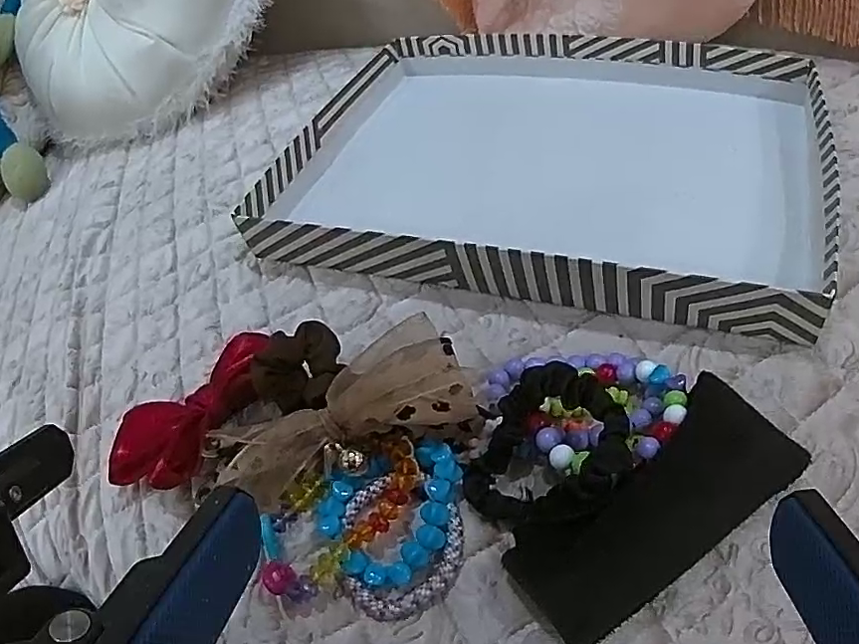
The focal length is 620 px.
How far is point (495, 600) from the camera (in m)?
0.211
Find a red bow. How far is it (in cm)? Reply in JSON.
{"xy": [159, 439], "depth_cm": 25.6}
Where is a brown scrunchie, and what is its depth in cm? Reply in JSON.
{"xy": [292, 371], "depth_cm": 25.1}
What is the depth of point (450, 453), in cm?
24.3
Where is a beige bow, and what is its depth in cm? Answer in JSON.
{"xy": [408, 380], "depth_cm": 24.0}
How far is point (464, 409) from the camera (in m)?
0.241
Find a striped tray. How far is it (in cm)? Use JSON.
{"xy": [540, 277], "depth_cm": 28.4}
